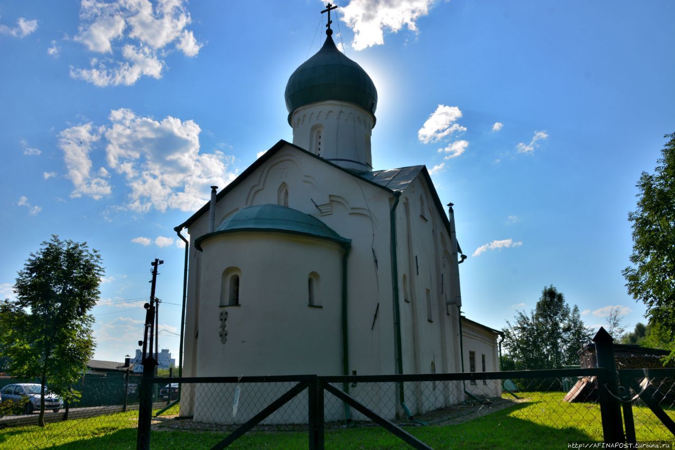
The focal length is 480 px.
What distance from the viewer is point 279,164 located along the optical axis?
1462 cm

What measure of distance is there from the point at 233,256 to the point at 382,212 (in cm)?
399

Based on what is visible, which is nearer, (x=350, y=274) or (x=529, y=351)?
(x=350, y=274)

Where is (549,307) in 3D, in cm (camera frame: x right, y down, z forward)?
(1644, 639, 3744)

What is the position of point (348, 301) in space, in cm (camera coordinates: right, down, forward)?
(29, 197, 1242)

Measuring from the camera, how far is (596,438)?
23.4ft

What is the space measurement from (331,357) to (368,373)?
96 cm

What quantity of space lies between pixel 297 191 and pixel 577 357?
31.8 m

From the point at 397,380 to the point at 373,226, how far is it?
9031mm

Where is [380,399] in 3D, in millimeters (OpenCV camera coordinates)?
(1003, 4073, 11250)

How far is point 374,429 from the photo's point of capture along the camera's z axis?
9.77 meters

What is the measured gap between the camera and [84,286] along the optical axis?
13.0m

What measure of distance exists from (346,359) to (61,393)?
24.2 feet

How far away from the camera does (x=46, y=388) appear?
12.6m

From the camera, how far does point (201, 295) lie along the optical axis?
12.0 m

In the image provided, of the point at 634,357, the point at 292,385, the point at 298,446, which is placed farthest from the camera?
the point at 634,357

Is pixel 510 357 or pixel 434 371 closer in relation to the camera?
pixel 434 371

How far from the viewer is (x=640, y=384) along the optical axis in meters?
3.41

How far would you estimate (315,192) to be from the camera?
544 inches

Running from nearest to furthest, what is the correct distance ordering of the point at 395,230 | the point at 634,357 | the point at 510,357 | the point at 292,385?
the point at 292,385, the point at 395,230, the point at 634,357, the point at 510,357

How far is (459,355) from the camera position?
17172mm

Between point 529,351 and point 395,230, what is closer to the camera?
point 395,230

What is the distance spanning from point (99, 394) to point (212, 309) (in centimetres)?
1255
